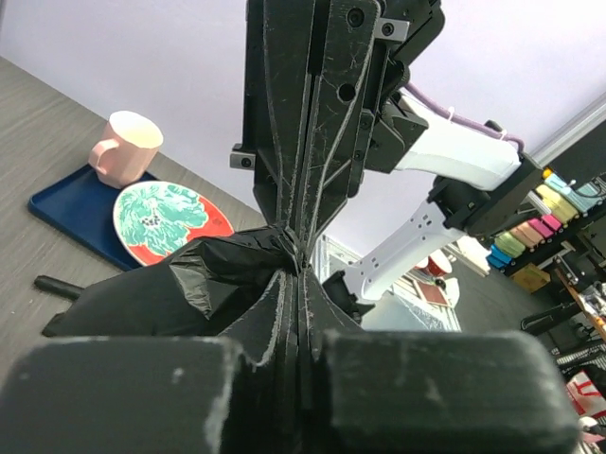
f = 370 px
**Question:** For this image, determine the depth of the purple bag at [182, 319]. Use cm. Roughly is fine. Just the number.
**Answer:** Not in this picture.

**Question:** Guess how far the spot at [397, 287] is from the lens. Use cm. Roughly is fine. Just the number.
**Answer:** 102

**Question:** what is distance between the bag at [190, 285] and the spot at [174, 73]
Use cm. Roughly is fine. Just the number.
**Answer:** 69

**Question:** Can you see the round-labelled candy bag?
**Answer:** Nope.

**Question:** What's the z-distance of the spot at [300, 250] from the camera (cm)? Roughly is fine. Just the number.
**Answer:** 15

